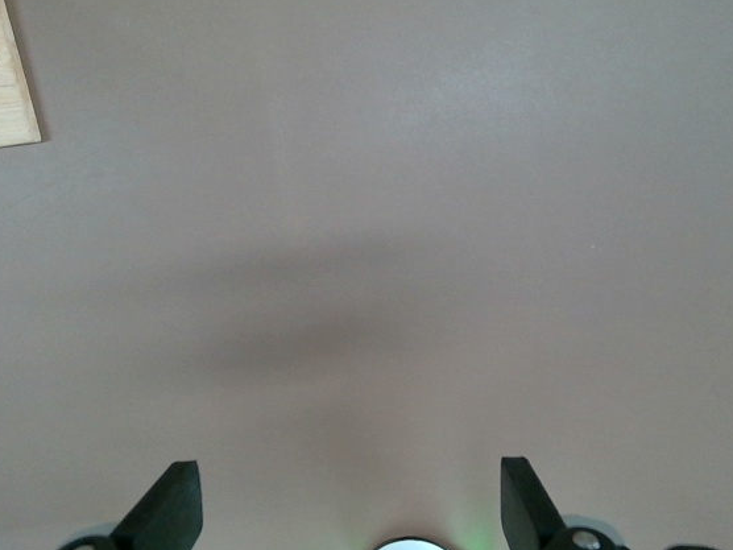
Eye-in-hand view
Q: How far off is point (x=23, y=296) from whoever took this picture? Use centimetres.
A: 68 cm
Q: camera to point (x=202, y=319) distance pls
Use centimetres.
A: 67 cm
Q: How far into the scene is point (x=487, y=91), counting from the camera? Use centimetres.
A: 58 cm
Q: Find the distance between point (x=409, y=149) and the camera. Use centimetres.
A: 60 cm
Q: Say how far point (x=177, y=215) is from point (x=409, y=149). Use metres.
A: 0.30 m
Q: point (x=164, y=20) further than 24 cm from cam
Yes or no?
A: yes
